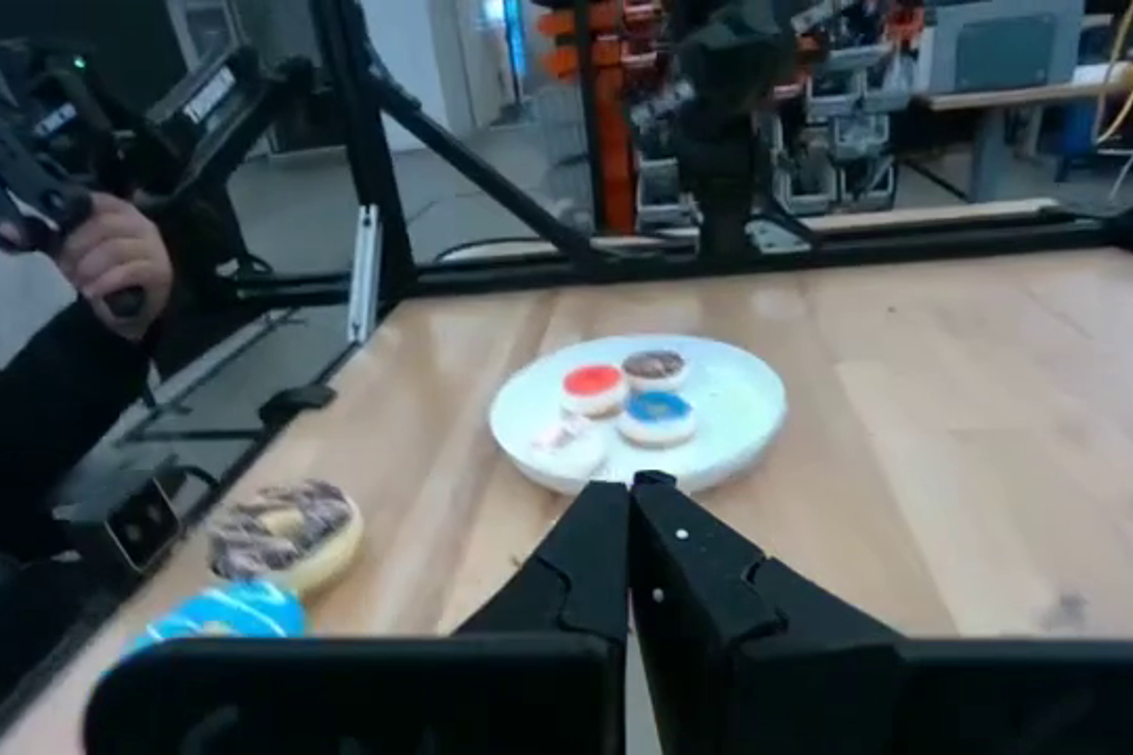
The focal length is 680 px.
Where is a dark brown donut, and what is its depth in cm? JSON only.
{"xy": [286, 531], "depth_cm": 36.6}
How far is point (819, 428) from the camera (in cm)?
44.0
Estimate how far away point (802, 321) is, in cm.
58.7
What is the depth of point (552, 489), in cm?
41.9
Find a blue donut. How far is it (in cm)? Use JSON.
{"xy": [223, 615], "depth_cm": 31.5}
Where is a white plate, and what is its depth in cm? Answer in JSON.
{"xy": [735, 422], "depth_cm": 42.5}
